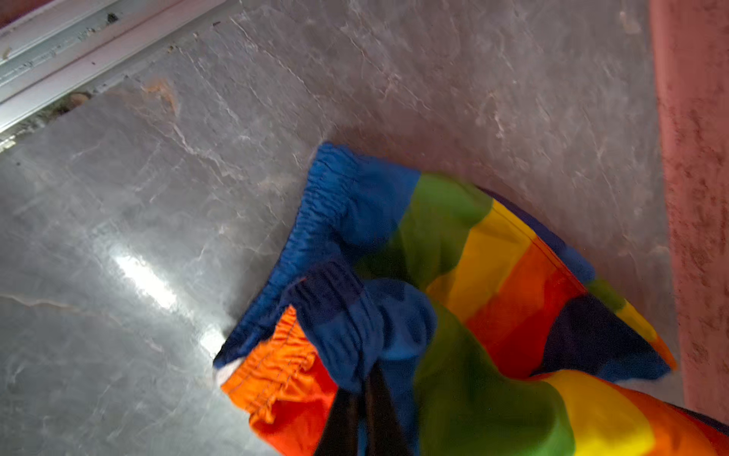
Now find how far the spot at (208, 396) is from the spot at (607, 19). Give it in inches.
The 3D distance between the spot at (607, 19) and the spot at (208, 396) comes to 18.0 inches.
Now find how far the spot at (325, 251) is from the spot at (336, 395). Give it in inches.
The 3D distance between the spot at (336, 395) and the spot at (325, 251) comes to 4.2 inches.
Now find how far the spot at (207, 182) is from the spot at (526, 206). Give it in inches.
The 3D distance between the spot at (526, 206) and the spot at (207, 182) comes to 10.9 inches.
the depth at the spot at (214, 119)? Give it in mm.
From the lens, the spot at (214, 119) is about 157 millimetres away.
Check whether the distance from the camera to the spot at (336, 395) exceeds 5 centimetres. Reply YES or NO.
YES
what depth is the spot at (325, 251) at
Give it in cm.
From the lens, the spot at (325, 251) is about 17.7 centimetres away.
